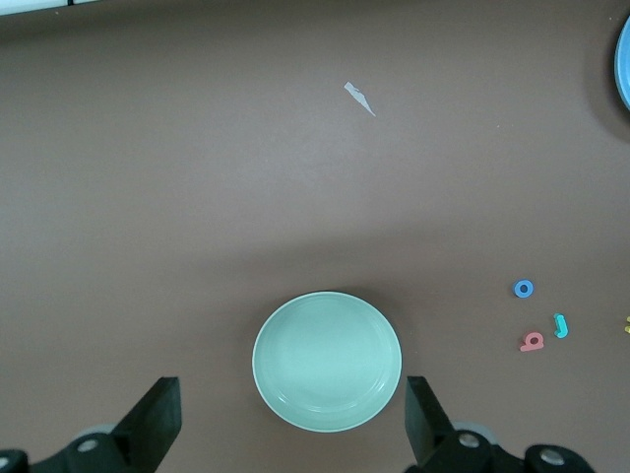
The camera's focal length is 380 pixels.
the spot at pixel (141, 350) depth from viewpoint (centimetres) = 53
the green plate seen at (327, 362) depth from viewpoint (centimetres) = 53
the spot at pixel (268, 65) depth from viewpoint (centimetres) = 48
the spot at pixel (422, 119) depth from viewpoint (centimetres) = 49
